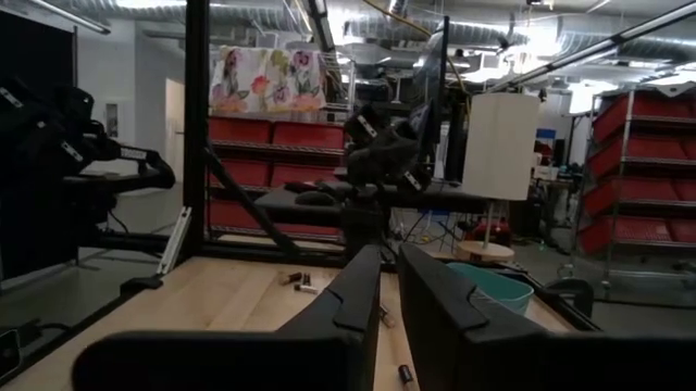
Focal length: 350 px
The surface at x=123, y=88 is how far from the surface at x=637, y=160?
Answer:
roughly 5.43 m
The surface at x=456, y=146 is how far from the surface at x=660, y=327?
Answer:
roughly 2.37 m
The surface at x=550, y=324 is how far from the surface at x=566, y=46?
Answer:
roughly 4.84 m
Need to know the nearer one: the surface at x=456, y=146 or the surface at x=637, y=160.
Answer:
the surface at x=456, y=146
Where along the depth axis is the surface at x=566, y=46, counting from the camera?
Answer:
roughly 4.30 m
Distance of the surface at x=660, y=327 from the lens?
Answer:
roughly 2.49 m
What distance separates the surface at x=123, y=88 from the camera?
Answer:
roughly 4.28 m
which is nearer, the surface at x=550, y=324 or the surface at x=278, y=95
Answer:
the surface at x=550, y=324
